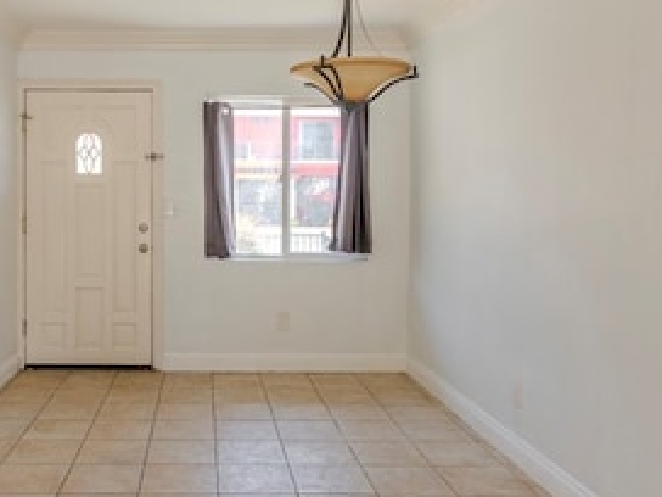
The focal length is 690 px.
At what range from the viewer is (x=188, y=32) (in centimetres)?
451

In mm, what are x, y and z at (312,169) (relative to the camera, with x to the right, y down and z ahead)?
(-161, -576, 4955)

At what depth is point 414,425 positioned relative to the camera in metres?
3.95

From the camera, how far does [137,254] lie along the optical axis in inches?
185

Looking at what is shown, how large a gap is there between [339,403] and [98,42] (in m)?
2.86

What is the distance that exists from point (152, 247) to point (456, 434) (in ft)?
7.54

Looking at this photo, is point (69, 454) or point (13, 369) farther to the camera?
point (13, 369)

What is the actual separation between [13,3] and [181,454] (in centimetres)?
268

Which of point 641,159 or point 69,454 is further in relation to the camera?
point 69,454

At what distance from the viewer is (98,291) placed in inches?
184

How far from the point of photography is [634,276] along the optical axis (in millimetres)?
2534

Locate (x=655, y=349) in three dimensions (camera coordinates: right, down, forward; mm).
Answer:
(1008, 313, 2442)

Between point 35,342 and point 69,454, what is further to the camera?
point 35,342

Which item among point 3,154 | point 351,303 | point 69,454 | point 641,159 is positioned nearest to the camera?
point 641,159

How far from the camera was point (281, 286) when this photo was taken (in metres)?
4.87

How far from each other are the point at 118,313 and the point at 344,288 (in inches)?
63.3

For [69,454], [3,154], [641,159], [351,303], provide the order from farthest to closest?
1. [351,303]
2. [3,154]
3. [69,454]
4. [641,159]

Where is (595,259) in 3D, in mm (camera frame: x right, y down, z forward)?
(944, 30, 2759)

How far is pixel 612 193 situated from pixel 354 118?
2376mm

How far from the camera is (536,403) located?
10.6 ft

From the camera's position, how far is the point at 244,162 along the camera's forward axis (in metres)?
4.85

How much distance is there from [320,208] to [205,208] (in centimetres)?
83

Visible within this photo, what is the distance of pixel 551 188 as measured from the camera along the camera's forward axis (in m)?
3.07
